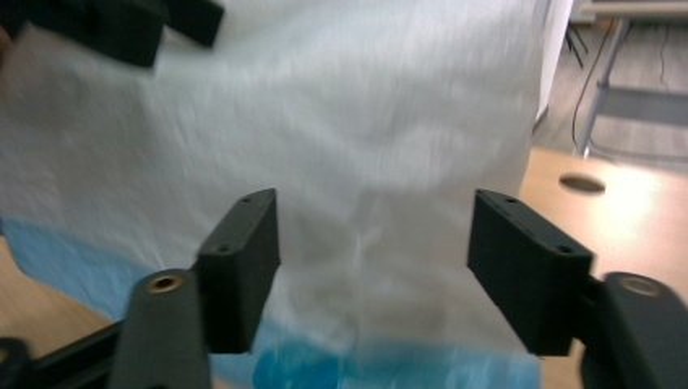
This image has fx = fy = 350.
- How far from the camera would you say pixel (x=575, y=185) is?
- 0.428 meters or so.
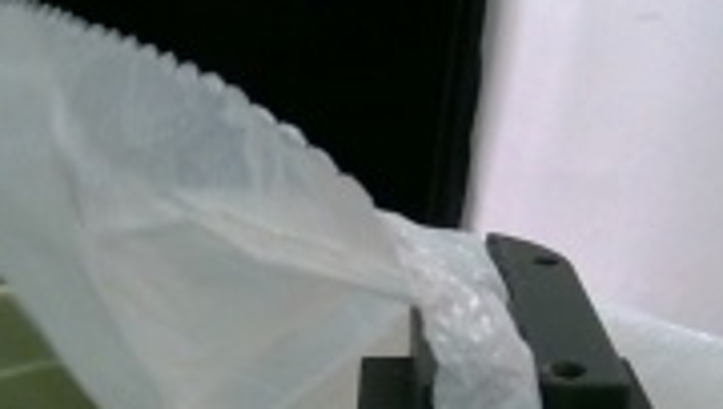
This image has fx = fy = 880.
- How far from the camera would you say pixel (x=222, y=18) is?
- 1.605 meters or so.
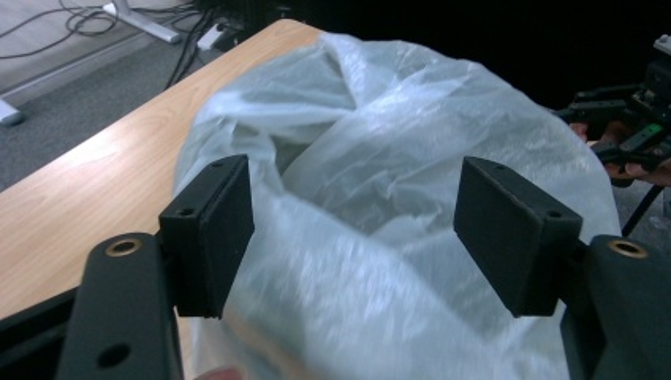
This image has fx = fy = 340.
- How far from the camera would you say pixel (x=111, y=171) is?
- 0.402 meters or so.
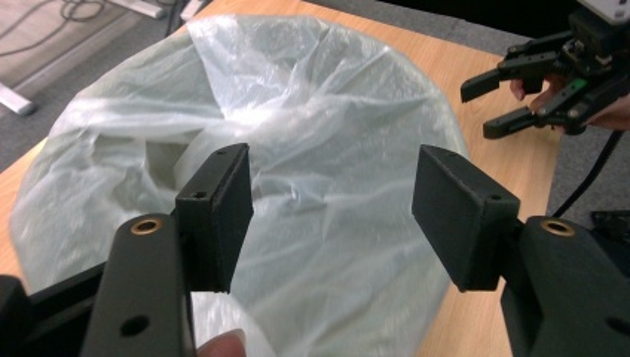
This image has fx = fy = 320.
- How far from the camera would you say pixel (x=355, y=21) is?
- 0.544 meters or so.
